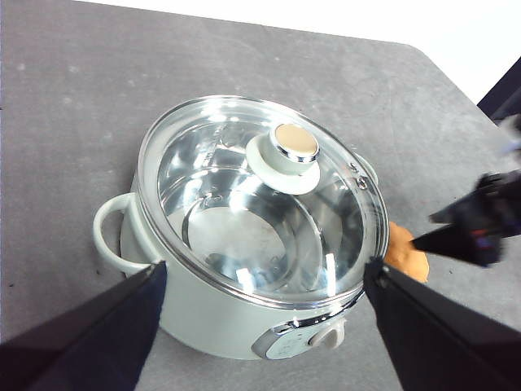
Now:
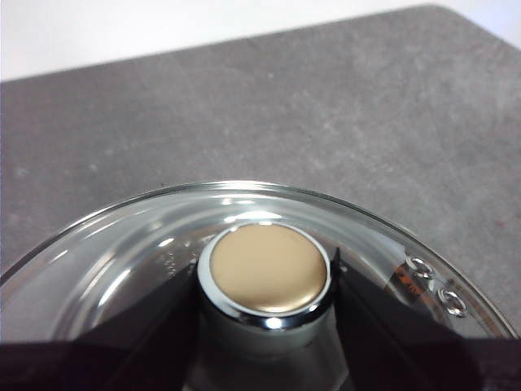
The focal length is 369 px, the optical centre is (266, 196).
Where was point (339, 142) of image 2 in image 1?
[321, 120]
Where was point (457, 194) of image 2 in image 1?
[398, 176]
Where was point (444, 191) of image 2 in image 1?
[390, 172]
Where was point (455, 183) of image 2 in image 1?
[398, 169]
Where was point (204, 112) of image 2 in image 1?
[222, 69]
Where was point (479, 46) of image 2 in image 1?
[438, 85]
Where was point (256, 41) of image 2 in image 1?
[269, 30]
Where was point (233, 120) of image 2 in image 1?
[243, 81]
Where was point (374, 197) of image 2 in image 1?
hidden
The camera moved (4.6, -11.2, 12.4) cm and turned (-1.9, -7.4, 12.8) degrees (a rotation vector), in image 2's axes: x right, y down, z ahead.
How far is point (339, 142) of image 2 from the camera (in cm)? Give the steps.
Same point in image 1: (321, 120)
Lens distortion: small
Without the rotation = (321, 120) rotated by (1.9, 7.4, -12.8) degrees = (351, 89)
Disparity in y = 89 - 142 = -53 px
Pixels from centre = 89 - 196 = -107 px
Depth = (focal length · move down - pixels from centre · move ahead) / disparity = (369 · (-11.2) - (-107) · 12.4) / (-53) = (-4132.8 - (-1326.8)) / (-53) = -2806 / (-53) = 52.9 cm
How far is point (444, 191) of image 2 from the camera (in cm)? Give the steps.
Same point in image 1: (390, 172)
Lens distortion: small
Without the rotation = (390, 172) rotated by (1.9, 7.4, -12.8) degrees = (435, 124)
Disparity in y = 124 - 191 = -67 px
Pixels from centre = 124 - 196 = -72 px
Depth = (focal length · move down - pixels from centre · move ahead) / disparity = (369 · (-11.2) - (-72) · 12.4) / (-67) = (-4132.8 - (-892.8)) / (-67) = -3240 / (-67) = 48.4 cm
